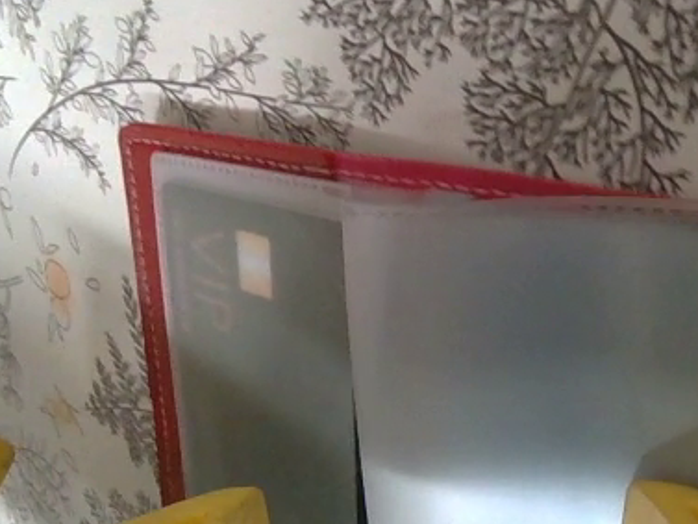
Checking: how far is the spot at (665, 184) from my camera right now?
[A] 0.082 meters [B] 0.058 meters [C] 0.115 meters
[A] 0.082 meters
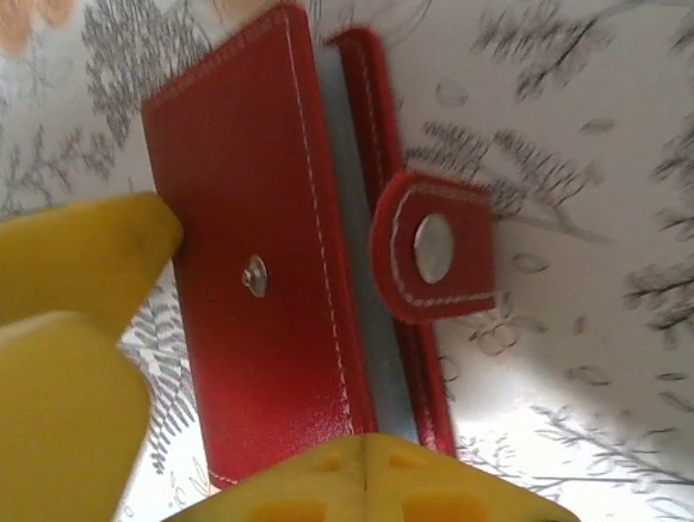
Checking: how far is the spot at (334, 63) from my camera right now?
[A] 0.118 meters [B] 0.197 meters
[A] 0.118 meters
